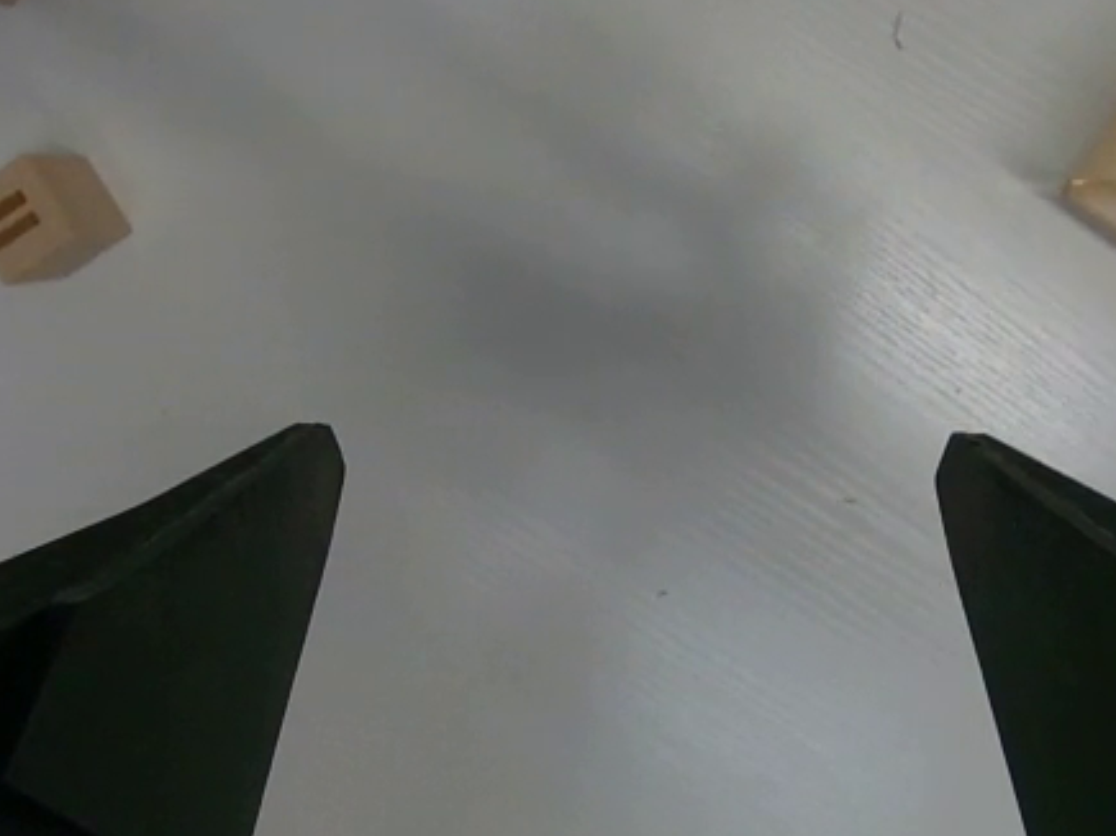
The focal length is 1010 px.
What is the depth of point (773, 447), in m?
0.320
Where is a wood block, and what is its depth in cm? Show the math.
Pixel: (42, 219)
Endpoints: (8, 166), (75, 267)
Span in pixels = sqrt((75 - 8)**2 + (267 - 166)**2) = 121 px
Real span ~ 3.6 cm
Depth = focal length * real span / span in pixels = 1010 * 3.6 / 121 = 30.0 cm
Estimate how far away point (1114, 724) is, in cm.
9.5
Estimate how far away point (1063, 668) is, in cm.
10.6
